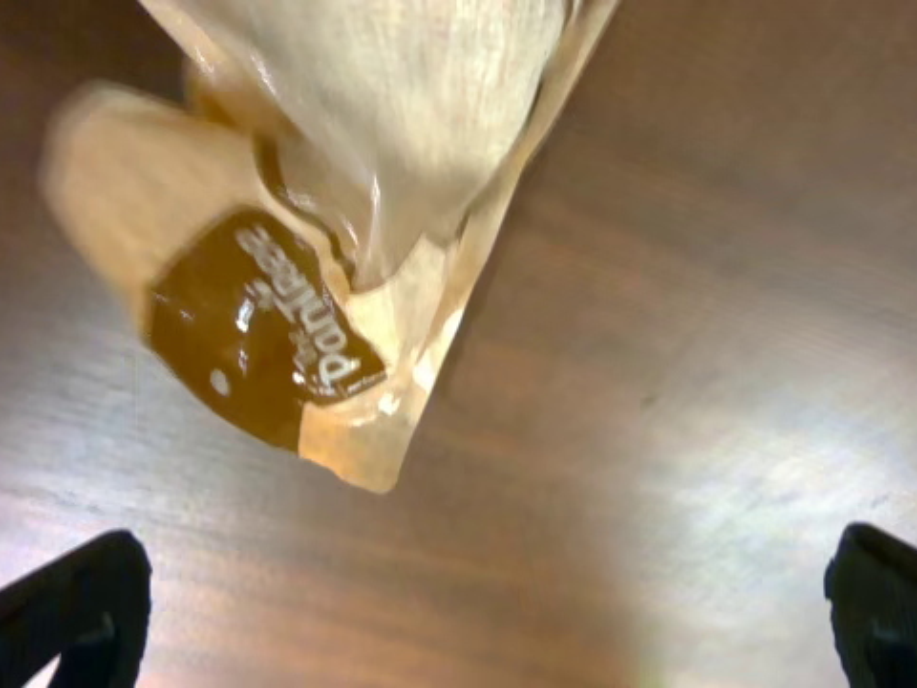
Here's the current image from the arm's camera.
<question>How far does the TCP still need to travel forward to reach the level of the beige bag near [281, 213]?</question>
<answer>approximately 97 mm</answer>
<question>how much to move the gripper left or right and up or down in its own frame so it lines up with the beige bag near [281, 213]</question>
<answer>65 mm to the left and 30 mm up</answer>
